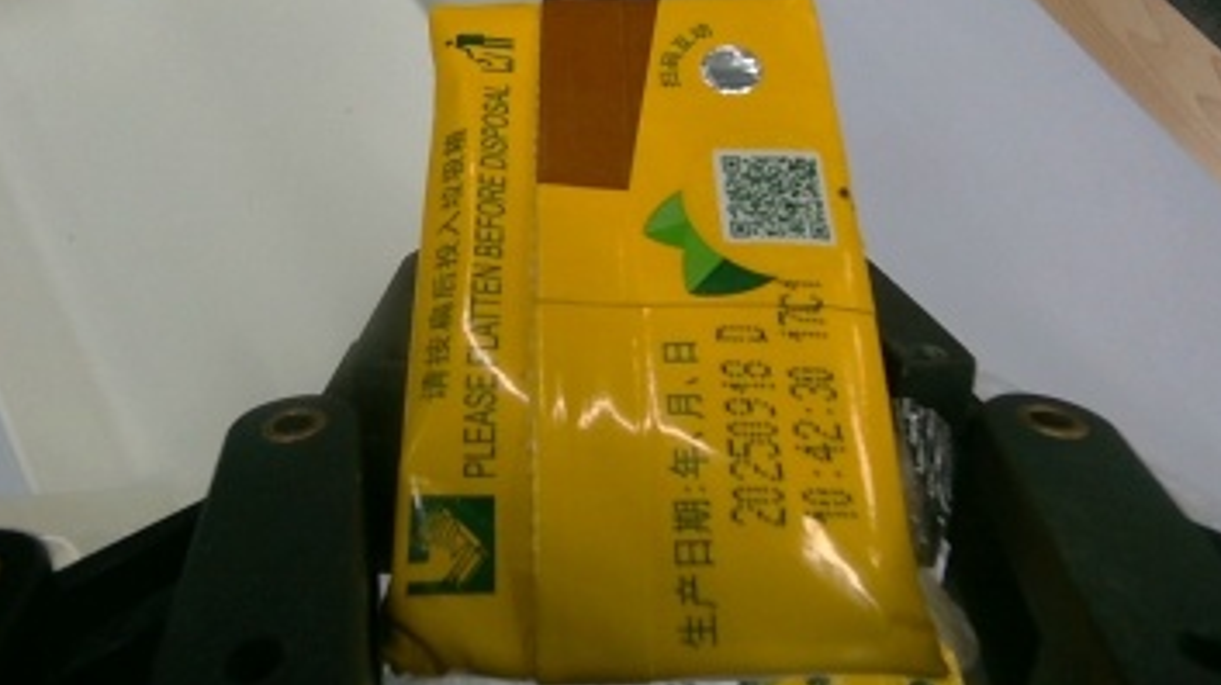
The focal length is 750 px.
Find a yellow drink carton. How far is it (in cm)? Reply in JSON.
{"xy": [658, 361], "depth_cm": 7.3}
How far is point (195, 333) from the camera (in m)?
0.26
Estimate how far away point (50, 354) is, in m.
0.25
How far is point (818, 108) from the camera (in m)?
0.08
